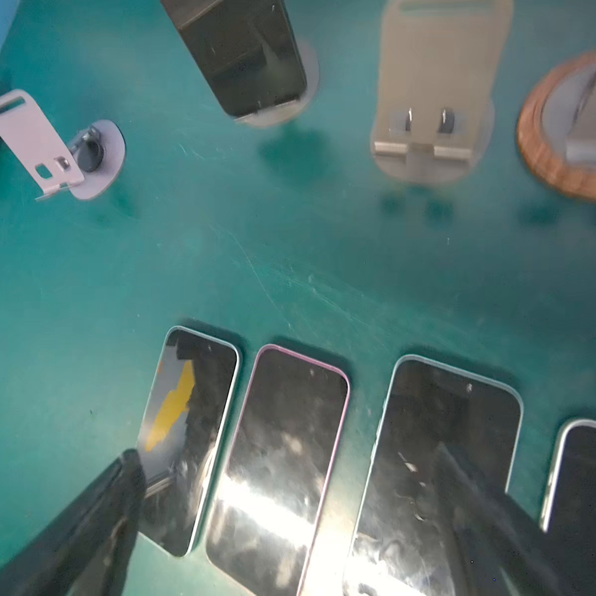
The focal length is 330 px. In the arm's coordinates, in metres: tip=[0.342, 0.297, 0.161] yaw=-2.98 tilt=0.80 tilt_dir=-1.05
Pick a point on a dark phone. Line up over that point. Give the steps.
Dark phone: at (237, 34)
Going straight down, the gripper lands at: (349, 410)
Gap right in the picture ≈ -0.047 m
Gap up in the picture ≈ 0.226 m
Picture right, in the arm's axes = (cos(yaw), sin(yaw)) = (cos(-2.98), sin(-2.98)) = (-0.987, -0.161)
Picture up, in the arm's axes = (-sin(yaw), cos(yaw)) = (0.161, -0.987)
Move = gap right · picture right + gap up · picture up = -0.047 · (-0.987, -0.161) + 0.226 · (0.161, -0.987) = (0.083, -0.215) m
Target = tip + move = (0.342, 0.297) + (0.083, -0.215) = (0.425, 0.082) m
Distance to move = √(0.083² + (-0.215)²) = 0.230 m
Lined up before moving (within 0.02 m)? 0.230 ≥ 0.02, so no
